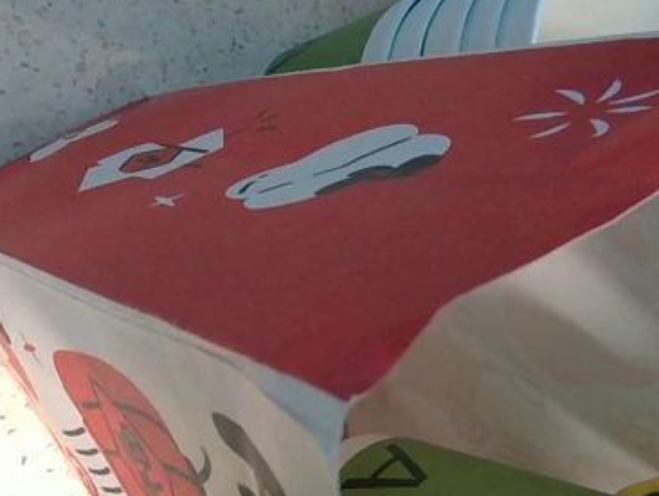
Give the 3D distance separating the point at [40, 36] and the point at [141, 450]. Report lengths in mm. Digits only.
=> 210
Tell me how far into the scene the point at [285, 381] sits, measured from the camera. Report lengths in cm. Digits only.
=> 7.1
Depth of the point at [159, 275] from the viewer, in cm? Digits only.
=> 11.0
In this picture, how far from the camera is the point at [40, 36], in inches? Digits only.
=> 11.0
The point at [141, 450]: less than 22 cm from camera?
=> yes
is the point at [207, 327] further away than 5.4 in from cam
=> no
